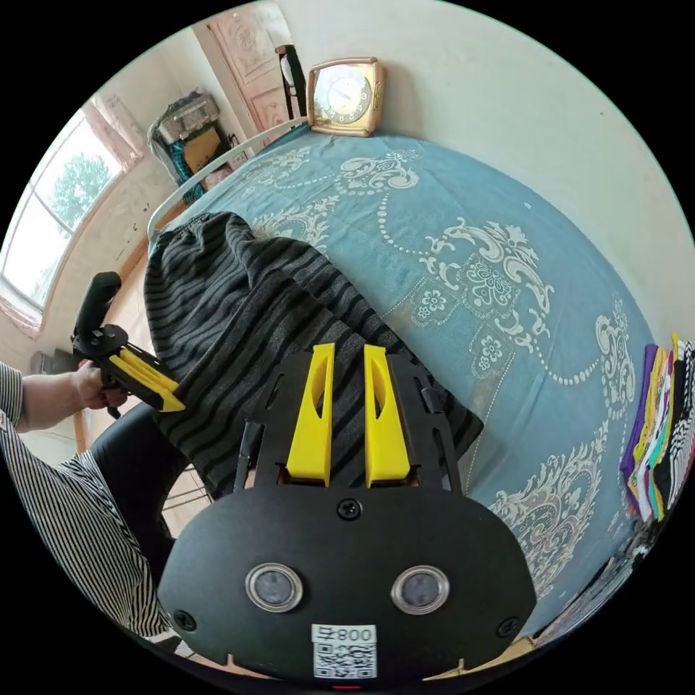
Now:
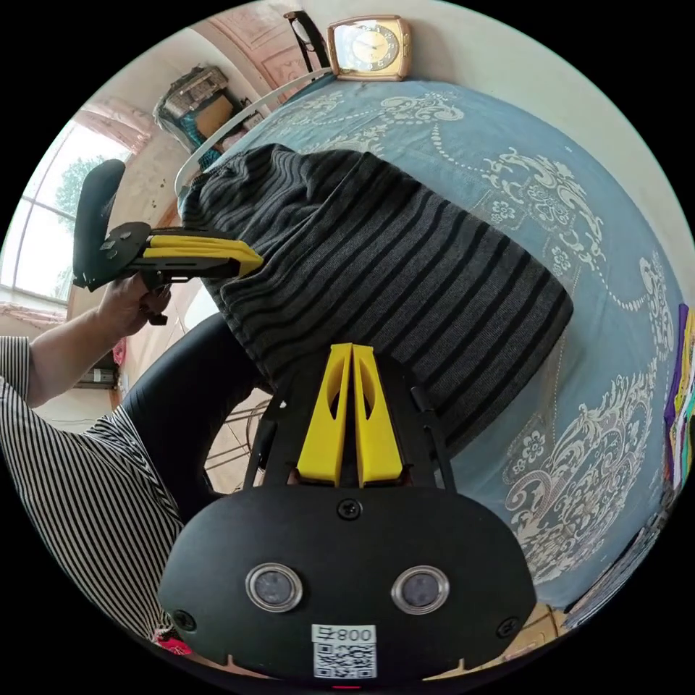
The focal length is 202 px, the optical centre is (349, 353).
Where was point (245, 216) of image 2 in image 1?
[197, 291]
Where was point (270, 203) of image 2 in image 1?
[217, 286]
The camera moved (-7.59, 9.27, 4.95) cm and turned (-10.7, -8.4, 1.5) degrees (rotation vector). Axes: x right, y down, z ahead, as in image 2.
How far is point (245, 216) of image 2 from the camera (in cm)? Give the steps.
Match in image 1: (197, 291)
Lens distortion: too large to triangulate
Estimated depth ≈ 35.0 cm
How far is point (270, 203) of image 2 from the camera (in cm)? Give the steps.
Match in image 1: (217, 286)
Lens distortion: too large to triangulate
Estimated depth ≈ 31.7 cm
